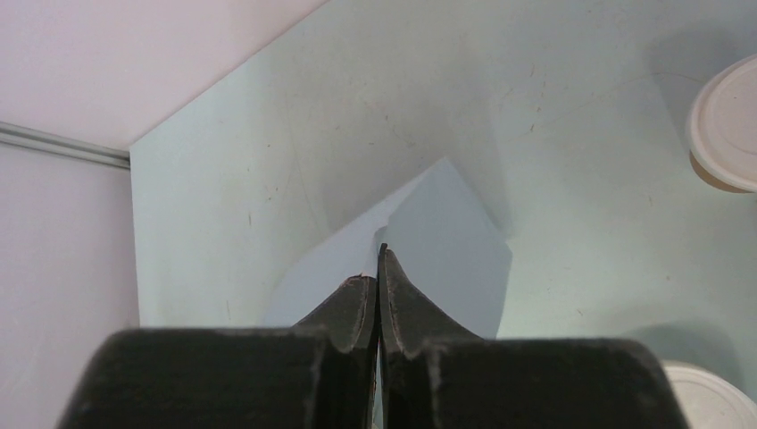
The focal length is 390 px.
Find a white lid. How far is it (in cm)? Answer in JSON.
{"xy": [721, 127], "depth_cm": 23.9}
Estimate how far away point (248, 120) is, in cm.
61.7
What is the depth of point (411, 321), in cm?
8.1
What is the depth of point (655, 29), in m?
0.35
